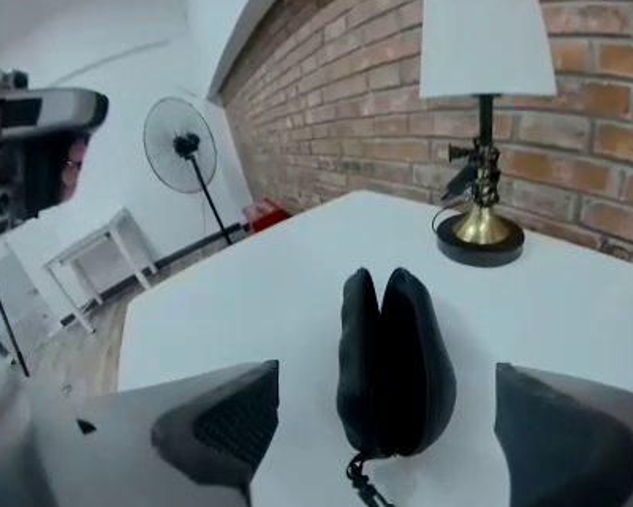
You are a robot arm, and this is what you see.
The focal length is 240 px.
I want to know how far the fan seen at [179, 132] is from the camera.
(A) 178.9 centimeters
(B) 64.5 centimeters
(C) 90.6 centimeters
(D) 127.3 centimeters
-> A
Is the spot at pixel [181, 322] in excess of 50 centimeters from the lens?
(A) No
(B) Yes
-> A
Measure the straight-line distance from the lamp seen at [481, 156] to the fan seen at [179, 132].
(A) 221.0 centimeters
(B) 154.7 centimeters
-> A
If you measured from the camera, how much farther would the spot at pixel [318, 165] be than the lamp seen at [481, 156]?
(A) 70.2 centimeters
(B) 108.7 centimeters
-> A
